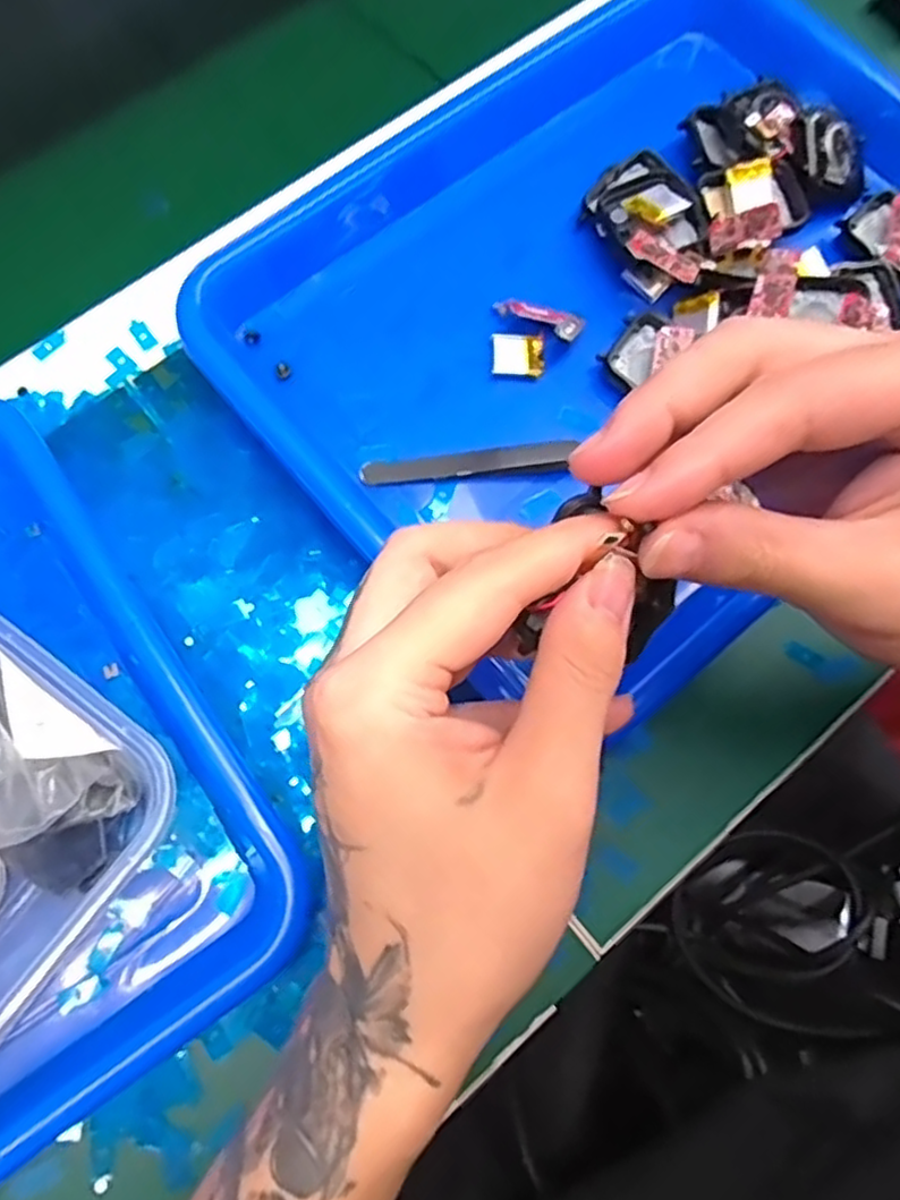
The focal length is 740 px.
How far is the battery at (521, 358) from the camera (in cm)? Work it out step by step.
Endpoints: (492, 356), (544, 356)
Real size ≈ 2.2 cm
Size in the image = 544 - 492 = 52 px
Distance from the camera = focal length × real size / size in the image = 740 × 2.2 / 52 = 31.3 cm
